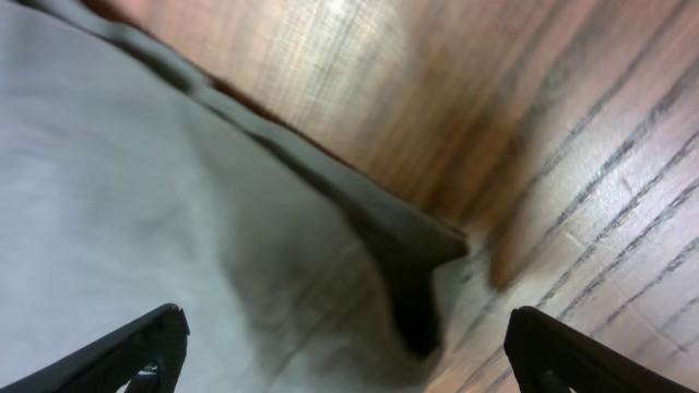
The left/right gap between the gripper fingers and the gray cloth at (176, 203) measures 56mm left.
From the hand camera's perspective, the gray cloth at (176, 203) is offset from the gripper centerline by 20mm up.
From where the picture was taken, the gray cloth at (176, 203) is about 117mm away.
